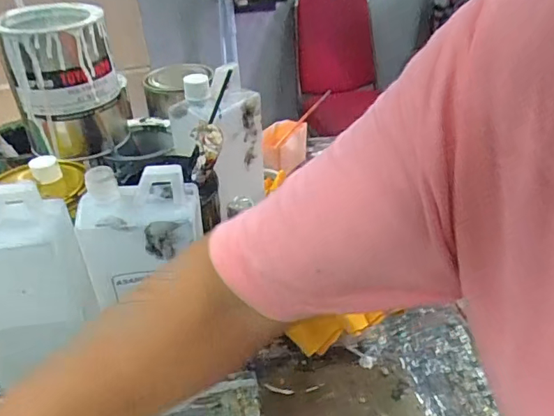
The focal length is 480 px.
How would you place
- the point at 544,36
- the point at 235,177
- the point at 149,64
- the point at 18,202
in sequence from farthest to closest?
the point at 149,64
the point at 235,177
the point at 18,202
the point at 544,36

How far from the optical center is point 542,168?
0.658 ft

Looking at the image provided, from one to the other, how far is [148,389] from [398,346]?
30.3 centimetres

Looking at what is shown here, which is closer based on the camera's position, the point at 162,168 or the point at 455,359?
the point at 162,168

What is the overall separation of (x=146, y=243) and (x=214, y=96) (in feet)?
0.673

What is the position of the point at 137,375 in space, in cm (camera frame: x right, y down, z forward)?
(-8.4, 10.1, 29.3)

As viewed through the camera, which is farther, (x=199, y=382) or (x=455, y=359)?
(x=455, y=359)

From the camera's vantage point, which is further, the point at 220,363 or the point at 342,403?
the point at 342,403

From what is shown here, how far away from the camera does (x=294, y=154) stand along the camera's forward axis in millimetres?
837

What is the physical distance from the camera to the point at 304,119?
2.766 feet

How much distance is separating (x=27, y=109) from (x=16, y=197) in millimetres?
167

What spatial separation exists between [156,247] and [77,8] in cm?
29.3

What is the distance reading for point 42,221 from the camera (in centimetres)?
37.8

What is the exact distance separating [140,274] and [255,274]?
0.157 m

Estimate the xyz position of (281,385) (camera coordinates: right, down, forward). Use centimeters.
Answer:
(0.5, 17.8, 48.0)

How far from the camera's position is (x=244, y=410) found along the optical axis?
15.90 inches

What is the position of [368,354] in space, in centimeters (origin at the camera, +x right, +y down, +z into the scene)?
(9.8, 15.6, 50.8)

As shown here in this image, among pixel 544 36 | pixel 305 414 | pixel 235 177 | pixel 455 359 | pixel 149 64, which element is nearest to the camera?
pixel 544 36

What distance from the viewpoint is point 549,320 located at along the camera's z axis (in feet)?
0.719

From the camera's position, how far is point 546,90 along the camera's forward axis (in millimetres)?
193

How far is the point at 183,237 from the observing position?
1.302 feet

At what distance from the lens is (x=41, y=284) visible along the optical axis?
1.278 ft

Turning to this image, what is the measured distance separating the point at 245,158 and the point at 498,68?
40.9 centimetres
